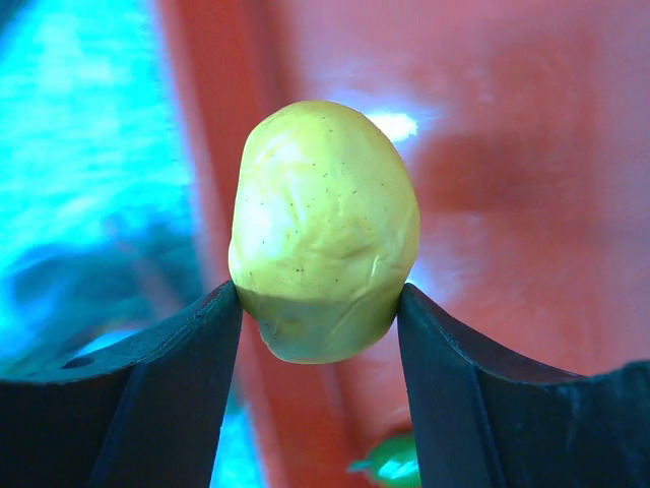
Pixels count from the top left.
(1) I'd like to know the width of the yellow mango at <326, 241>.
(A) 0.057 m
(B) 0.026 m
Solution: (A) 0.057 m
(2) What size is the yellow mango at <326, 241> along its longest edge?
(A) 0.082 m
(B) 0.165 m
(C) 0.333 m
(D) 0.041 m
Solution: (A) 0.082 m
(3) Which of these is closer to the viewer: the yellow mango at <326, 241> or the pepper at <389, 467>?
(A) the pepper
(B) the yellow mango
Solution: (B) the yellow mango
